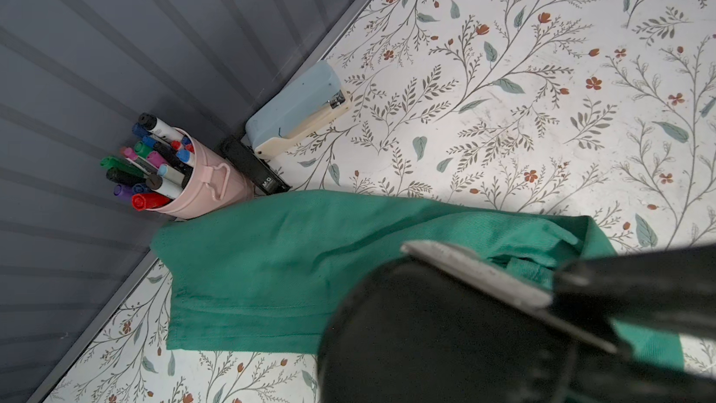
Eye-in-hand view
Determine the length of the blue stapler near (311, 101). Tell me briefly.

Roughly 14.1 cm.

What distance is the pink pen cup near (219, 186) from the camera at? Answer in a sentence.

I'd estimate 35.5 cm.

please estimate depth for the blue stapler near (311, 101)
Tell me briefly.

Depth: 37.7 cm.

